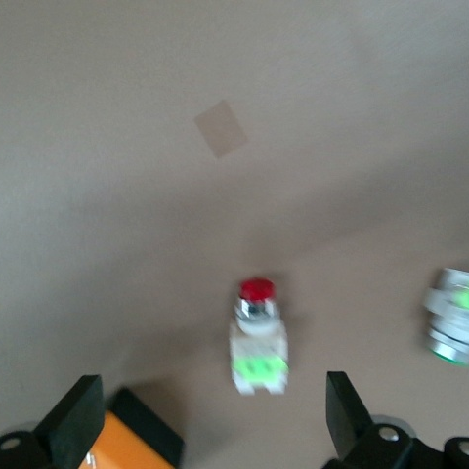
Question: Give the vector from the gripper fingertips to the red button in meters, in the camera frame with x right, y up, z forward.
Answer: [0.023, -0.004, 0.090]

